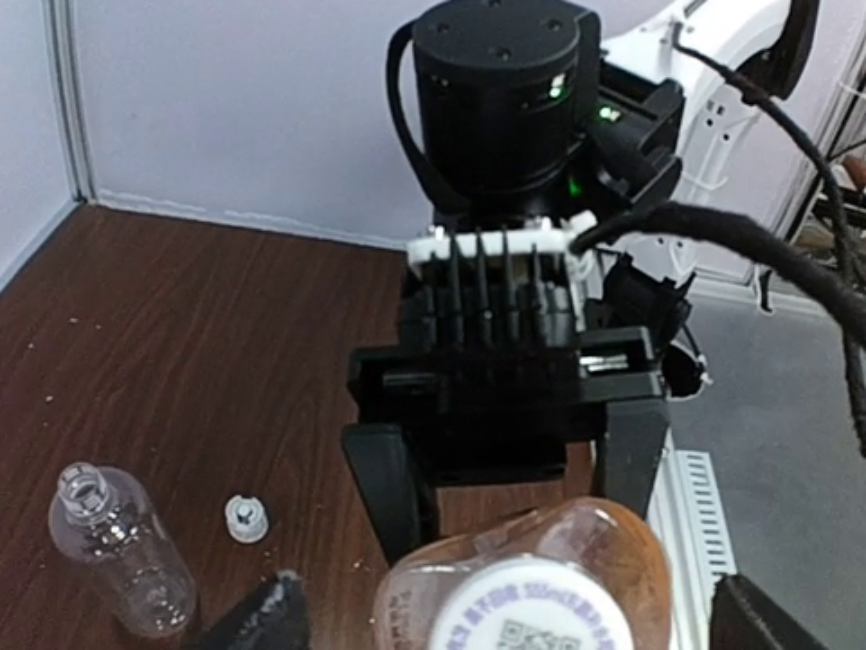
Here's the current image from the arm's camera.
Q1. Is the straight-line separation between the bottle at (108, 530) and the gripper's fingertips more than 0.7m? (yes/no)
A1. No.

Q2. Which way must the white cap at (528, 634) move to reach the bottle, left or right?
A2. Left.

Q3. If the gripper picked up the white cap at (528, 634), would it bring it closer to the camera or farther from the camera to place it at the bottle?
A3. Farther.

